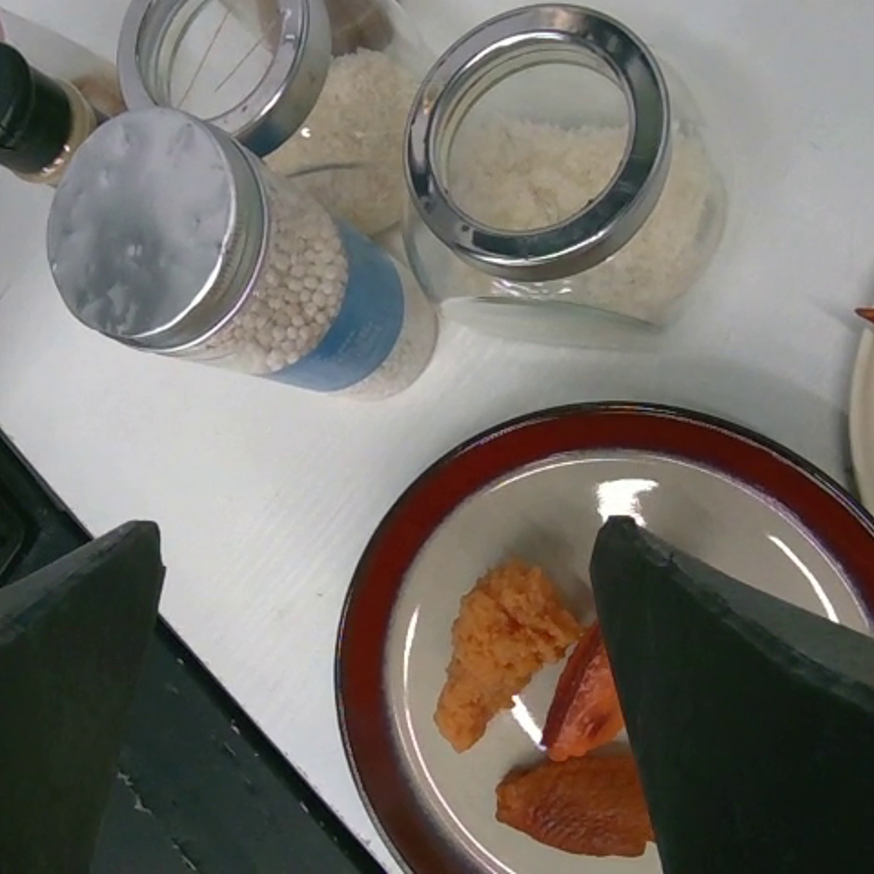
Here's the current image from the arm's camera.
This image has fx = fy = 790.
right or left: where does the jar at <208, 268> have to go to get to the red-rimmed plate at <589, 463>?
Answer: right
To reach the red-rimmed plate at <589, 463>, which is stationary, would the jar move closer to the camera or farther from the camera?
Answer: farther
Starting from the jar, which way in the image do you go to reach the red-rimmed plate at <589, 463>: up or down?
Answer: down
